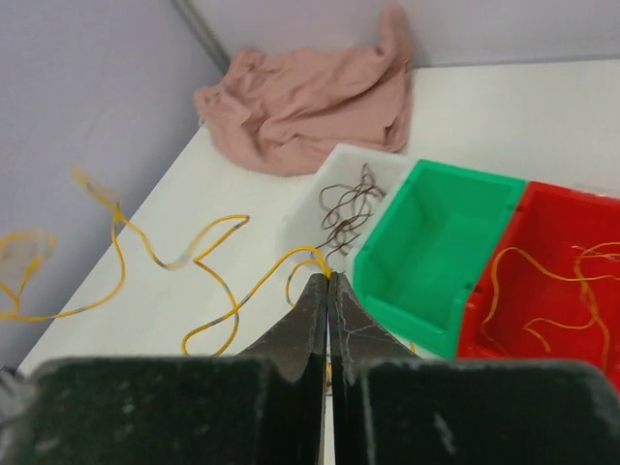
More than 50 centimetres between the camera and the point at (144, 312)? Yes.
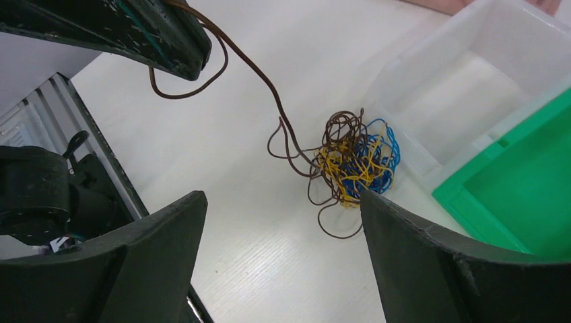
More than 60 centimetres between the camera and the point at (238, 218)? No.
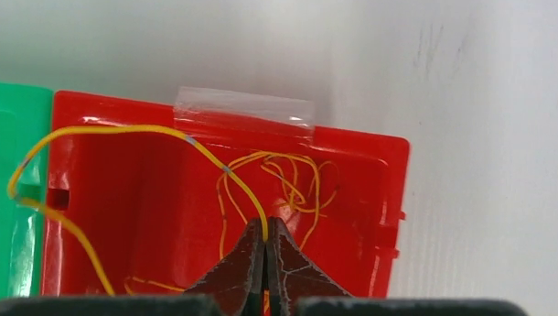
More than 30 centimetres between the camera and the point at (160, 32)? No.
